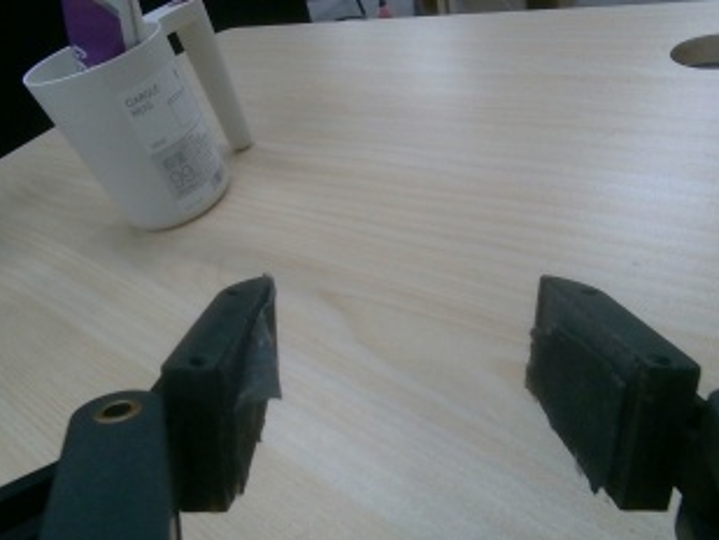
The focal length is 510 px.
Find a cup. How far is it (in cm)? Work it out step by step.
Position in the image: (122, 110)
Endpoints: (118, 56), (187, 219)
Size in the image = √((187 − 118)² + (219 − 56)²) = 177 px
Physical size ≈ 9.3 cm
Distance from the camera = focal length × physical size ÷ size in the image = 510 × 9.3 ÷ 177 = 26.8 cm
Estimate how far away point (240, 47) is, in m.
0.54
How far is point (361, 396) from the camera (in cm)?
18.3
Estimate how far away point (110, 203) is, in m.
0.34
